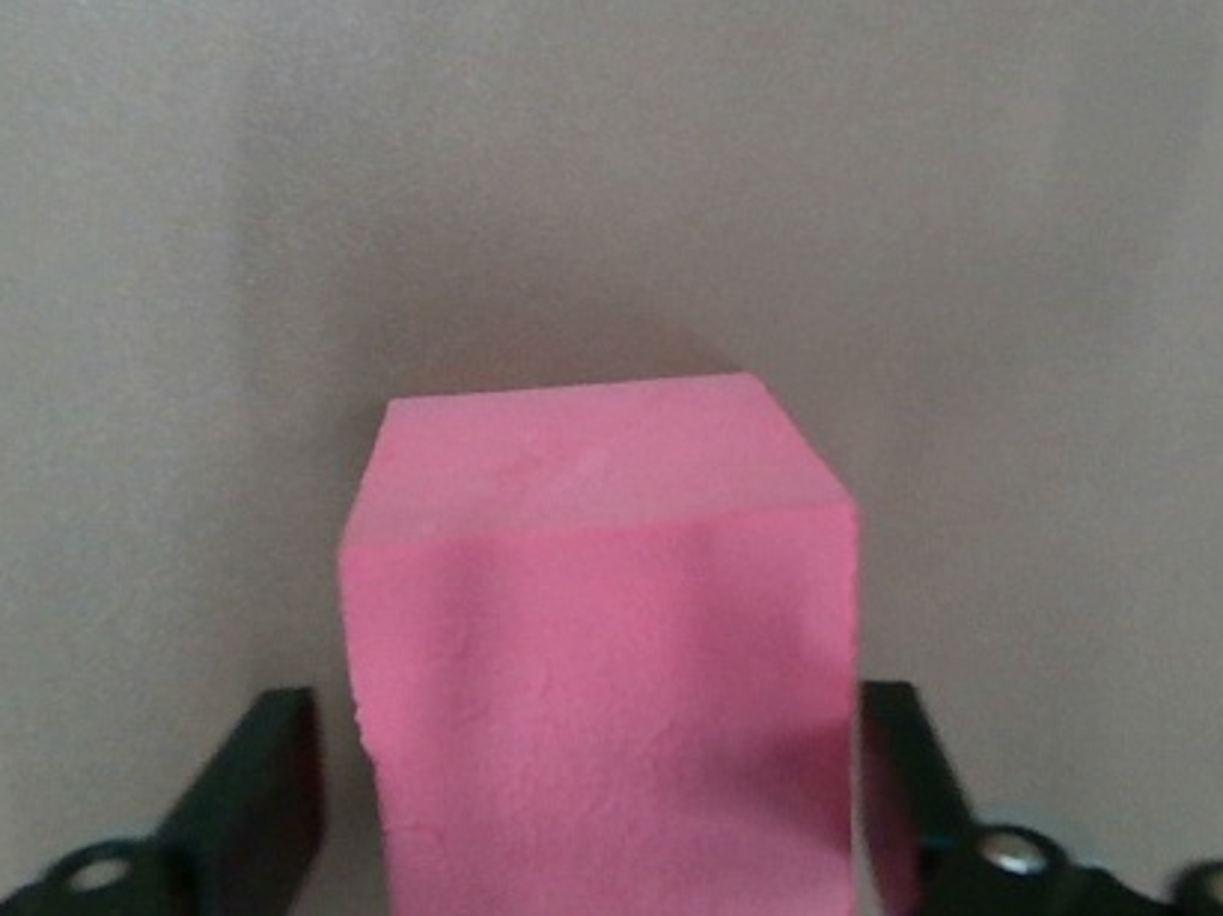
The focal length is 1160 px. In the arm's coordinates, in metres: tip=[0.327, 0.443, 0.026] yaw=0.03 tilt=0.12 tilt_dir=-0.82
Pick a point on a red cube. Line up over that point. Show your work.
Red cube: pixel (602, 706)
Spot straight below the gripper: (589, 724)
Error right in the image ≈ 0.001 m
Error up in the image ≈ 0.022 m
Image right, in the arm's axes = (cos(yaw), sin(yaw)) = (cos(0.03), sin(0.03)) = (1.000, 0.030)
Image up, in the arm's axes = (-sin(yaw), cos(yaw)) = (-0.030, 1.000)
Move = error right × image right + error up × image up = 0.001 × (1.000, 0.030) + 0.022 × (-0.030, 1.000) = (0.000, 0.022) m
Goal = tip + move = (0.327, 0.443) + (0.000, 0.022) = (0.327, 0.465) m
Distance to move = √(0.000² + 0.022²) = 0.022 m
Lined up already (within 0.02 m)? 0.022 ≥ 0.02, so no
